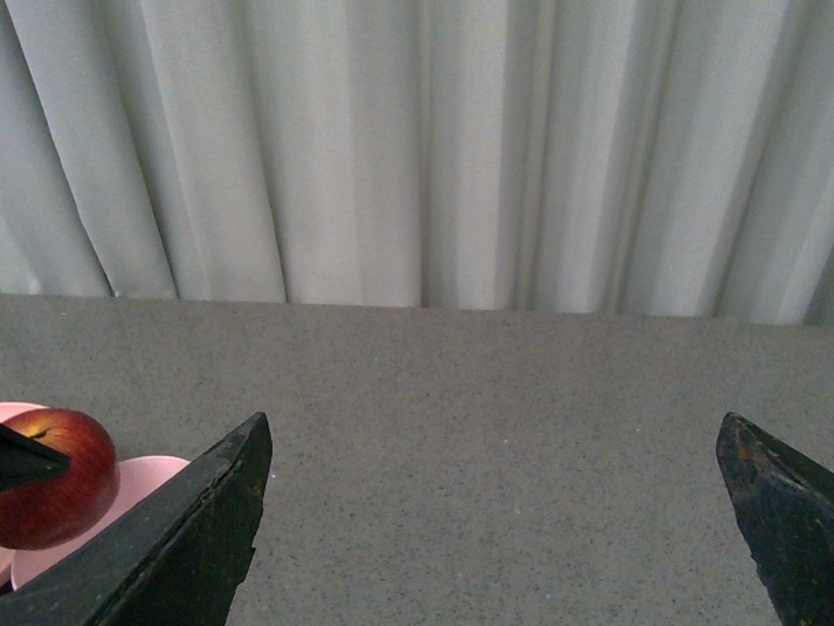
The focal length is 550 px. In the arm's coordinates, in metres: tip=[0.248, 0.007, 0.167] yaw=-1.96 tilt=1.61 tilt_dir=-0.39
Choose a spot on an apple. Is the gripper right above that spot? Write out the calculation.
Apple: pixel (56, 484)
Spot straight below the gripper: below the picture
Offset right in the picture ≈ -0.212 m
Offset up in the picture ≈ 0.128 m
Picture right, in the arm's axes = (cos(yaw), sin(yaw)) = (cos(-1.96), sin(-1.96)) = (-0.379, -0.925)
Picture up, in the arm's axes = (-sin(yaw), cos(yaw)) = (0.925, -0.379)
Move = offset right × picture right + offset up × picture up = -0.212 × (-0.379, -0.925) + 0.128 × (0.925, -0.379) = (0.199, 0.148) m
Goal = tip + move = (0.248, 0.007) + (0.199, 0.148) = (0.447, 0.155) m
Length of the move = √(0.199² + 0.148²) = 0.248 m
Lined up (within 0.02 m)? 0.248 ≥ 0.02, so no
